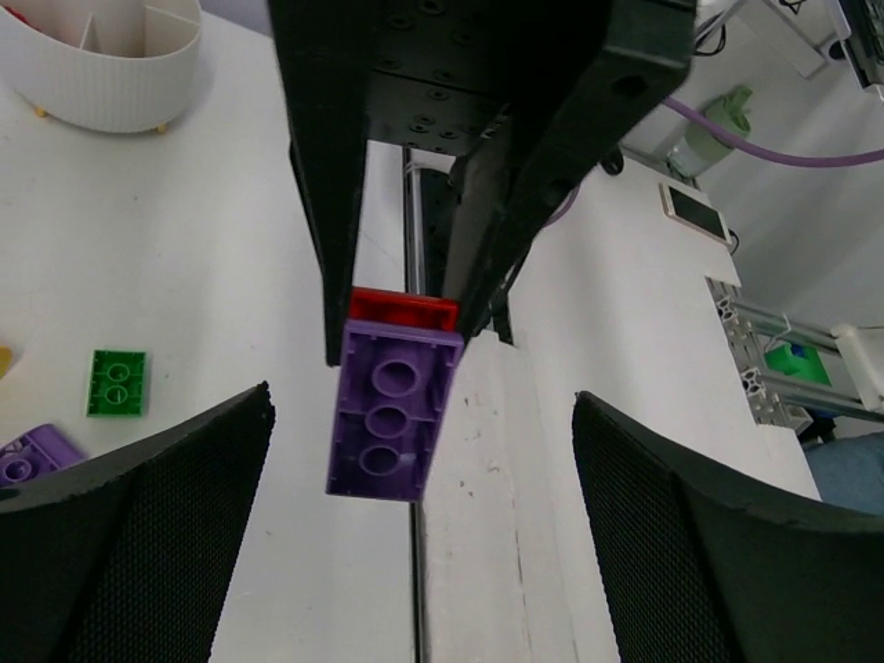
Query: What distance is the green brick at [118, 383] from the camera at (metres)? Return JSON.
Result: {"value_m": 0.362}
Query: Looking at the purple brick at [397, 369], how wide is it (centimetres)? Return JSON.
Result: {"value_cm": 3.1}
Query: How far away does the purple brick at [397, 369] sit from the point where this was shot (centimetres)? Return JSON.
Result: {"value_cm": 15.1}
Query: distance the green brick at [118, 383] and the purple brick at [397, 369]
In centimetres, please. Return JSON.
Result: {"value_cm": 29.5}
